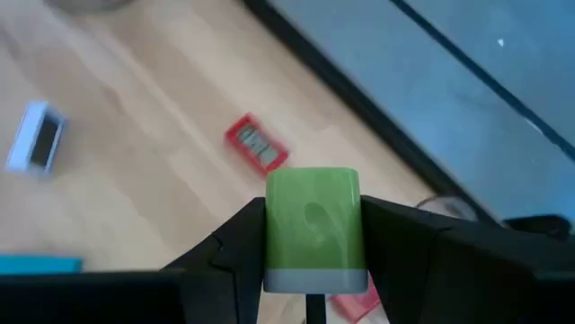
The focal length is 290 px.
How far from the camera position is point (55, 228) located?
0.259m

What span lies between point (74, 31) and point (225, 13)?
16.8cm

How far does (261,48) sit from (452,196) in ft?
0.899

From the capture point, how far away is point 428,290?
0.060 meters

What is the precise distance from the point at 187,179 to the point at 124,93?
0.116 meters

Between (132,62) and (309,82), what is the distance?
19.8 centimetres

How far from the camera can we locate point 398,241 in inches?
2.83

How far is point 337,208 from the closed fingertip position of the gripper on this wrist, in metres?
0.017

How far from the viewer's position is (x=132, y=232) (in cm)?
26.8

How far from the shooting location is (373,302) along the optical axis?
247mm

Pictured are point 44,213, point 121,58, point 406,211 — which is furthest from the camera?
point 121,58

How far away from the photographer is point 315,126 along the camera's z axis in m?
0.329

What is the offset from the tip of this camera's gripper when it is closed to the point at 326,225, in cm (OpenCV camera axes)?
(0.2, 0.2, -1.8)

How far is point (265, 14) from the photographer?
35.0 cm

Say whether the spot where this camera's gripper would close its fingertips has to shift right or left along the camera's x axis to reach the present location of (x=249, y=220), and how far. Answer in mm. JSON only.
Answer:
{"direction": "left", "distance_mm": 21}

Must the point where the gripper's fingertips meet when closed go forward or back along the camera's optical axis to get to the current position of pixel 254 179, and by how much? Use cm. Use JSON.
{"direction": "forward", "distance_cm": 19.2}

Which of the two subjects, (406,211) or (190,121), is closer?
(406,211)

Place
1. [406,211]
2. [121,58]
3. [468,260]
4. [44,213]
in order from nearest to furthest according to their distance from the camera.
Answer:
[468,260], [406,211], [44,213], [121,58]

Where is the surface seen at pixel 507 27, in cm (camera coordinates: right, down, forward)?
(84.1, -50.6, 110.3)

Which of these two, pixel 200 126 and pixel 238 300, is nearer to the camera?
pixel 238 300

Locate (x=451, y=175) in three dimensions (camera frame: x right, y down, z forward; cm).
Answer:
(18.2, 1.6, 32.1)

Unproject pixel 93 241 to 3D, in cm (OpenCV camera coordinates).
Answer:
(-17.4, 7.3, 26.1)

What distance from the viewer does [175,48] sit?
331mm

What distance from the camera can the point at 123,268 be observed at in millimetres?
258

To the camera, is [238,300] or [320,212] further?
[320,212]

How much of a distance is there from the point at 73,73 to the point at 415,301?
369 mm

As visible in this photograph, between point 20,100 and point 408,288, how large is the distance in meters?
0.376
